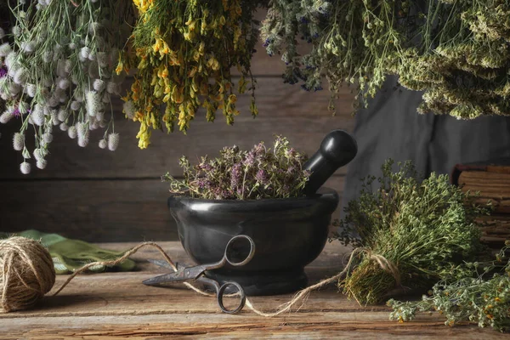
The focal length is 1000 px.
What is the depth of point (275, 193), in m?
0.903
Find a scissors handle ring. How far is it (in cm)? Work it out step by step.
Location: (231, 245)
Endpoints: (230, 264), (249, 236)
Apparent size = √((249 − 230)² + (264 − 236)²) = 34 px
Real size ≈ 3.0 cm
Depth = focal length × real size ÷ apparent size = 1000 × 3.0 ÷ 34 = 88.2 cm
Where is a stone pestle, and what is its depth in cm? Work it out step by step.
Location: (329, 158)
Endpoints: (304, 192), (348, 133)
Apparent size = √((348 − 304)² + (192 − 133)²) = 74 px
Real size ≈ 6.8 cm
Depth = focal length × real size ÷ apparent size = 1000 × 6.8 ÷ 74 = 91.9 cm
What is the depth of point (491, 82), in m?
0.905
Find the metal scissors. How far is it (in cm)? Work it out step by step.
Location: (206, 280)
Endpoints: (142, 282), (252, 257)
Apparent size = √((252 − 142)² + (282 − 257)²) = 113 px
Real size ≈ 10.3 cm
Depth = focal length × real size ÷ apparent size = 1000 × 10.3 ÷ 113 = 91.2 cm
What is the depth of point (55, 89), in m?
0.963
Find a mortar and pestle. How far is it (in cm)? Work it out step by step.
Location: (267, 225)
Endpoints: (197, 263), (355, 154)
Apparent size = √((355 − 197)² + (263 − 154)²) = 192 px
Real size ≈ 17.3 cm
Depth = focal length × real size ÷ apparent size = 1000 × 17.3 ÷ 192 = 90.1 cm
